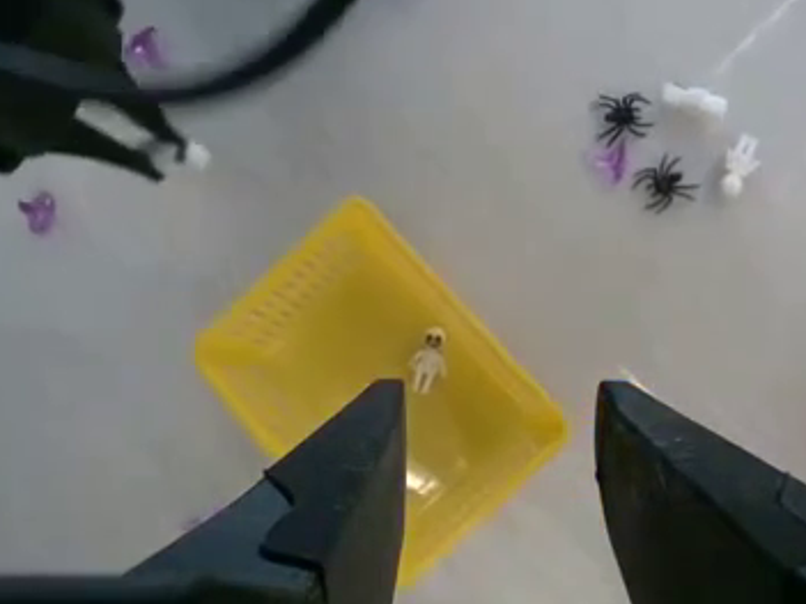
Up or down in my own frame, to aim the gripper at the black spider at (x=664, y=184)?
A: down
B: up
A
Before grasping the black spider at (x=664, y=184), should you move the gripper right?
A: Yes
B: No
A
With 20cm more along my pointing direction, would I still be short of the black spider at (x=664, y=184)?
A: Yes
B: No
A
